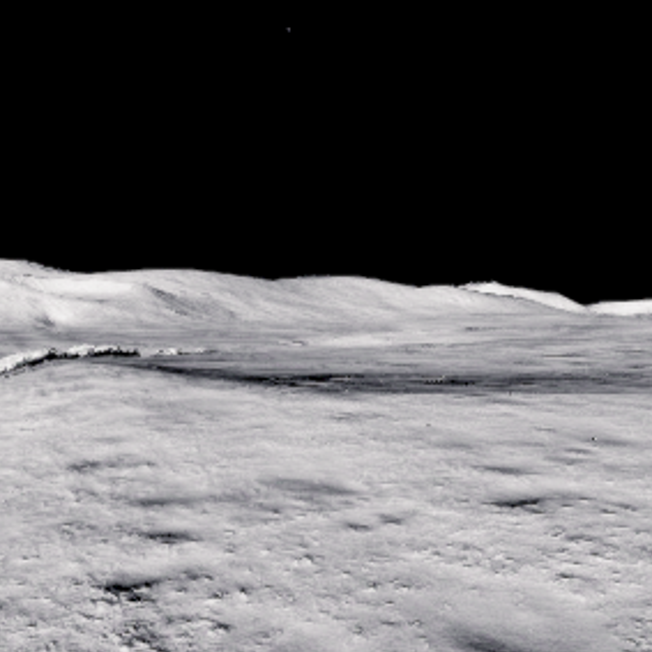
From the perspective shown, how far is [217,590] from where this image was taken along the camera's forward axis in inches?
243

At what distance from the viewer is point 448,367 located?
22.2 meters

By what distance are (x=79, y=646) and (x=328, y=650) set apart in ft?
6.28

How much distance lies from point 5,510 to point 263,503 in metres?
3.32

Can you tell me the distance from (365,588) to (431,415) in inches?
228

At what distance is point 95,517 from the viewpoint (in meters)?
8.13

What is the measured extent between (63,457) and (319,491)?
429 cm

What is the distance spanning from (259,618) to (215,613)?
0.38 m

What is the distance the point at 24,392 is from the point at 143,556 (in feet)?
32.7

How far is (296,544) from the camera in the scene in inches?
282

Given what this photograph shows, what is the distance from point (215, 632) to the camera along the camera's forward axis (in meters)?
5.49

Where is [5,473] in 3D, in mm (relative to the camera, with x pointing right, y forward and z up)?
(-4690, 10108, -2198)

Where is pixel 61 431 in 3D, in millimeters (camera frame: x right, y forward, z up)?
(-4557, 11988, -1869)

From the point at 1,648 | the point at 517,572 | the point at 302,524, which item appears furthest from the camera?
the point at 302,524

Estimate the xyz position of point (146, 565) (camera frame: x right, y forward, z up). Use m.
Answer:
(-1.74, 6.75, -2.32)

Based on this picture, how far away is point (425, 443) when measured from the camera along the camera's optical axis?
1033 cm

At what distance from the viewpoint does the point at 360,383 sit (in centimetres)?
1550

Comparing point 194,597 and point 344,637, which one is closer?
point 344,637

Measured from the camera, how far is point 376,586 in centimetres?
626

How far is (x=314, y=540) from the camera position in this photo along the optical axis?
7.29 m

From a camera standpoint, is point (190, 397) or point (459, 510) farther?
point (190, 397)

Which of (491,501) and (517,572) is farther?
(491,501)

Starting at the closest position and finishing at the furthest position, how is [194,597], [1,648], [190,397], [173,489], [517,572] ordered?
1. [1,648]
2. [194,597]
3. [517,572]
4. [173,489]
5. [190,397]
